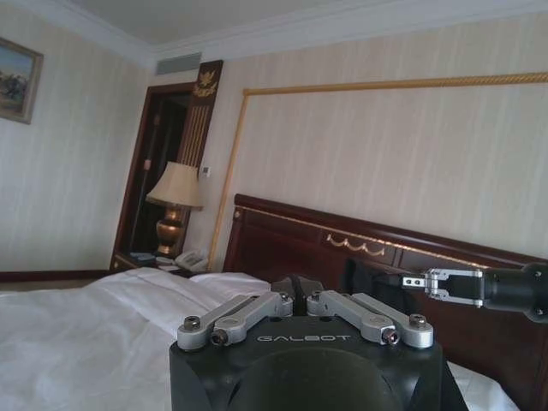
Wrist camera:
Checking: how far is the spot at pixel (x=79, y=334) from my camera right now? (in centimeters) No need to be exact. Somewhere near 111 cm.
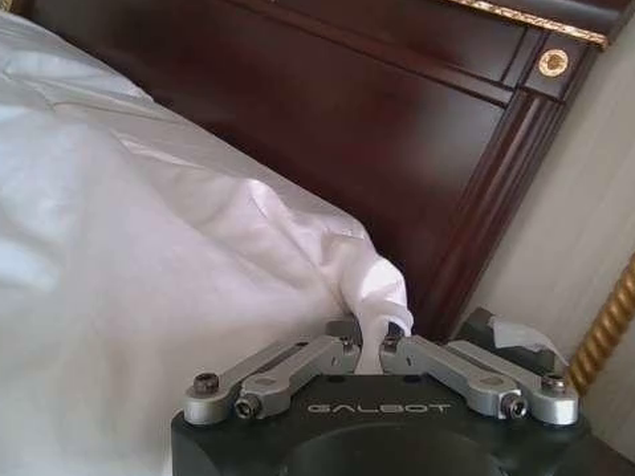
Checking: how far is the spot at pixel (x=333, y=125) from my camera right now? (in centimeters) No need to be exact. Somewhere near 107 cm.
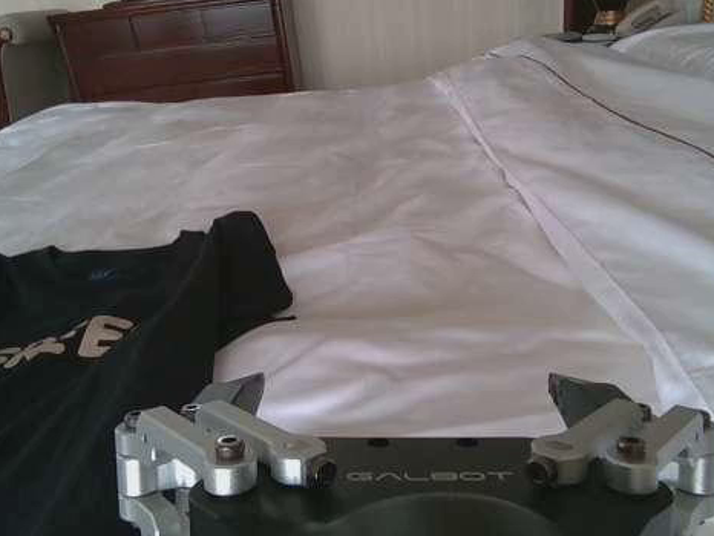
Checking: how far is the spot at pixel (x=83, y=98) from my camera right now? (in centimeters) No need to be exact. Somewhere near 313 cm.
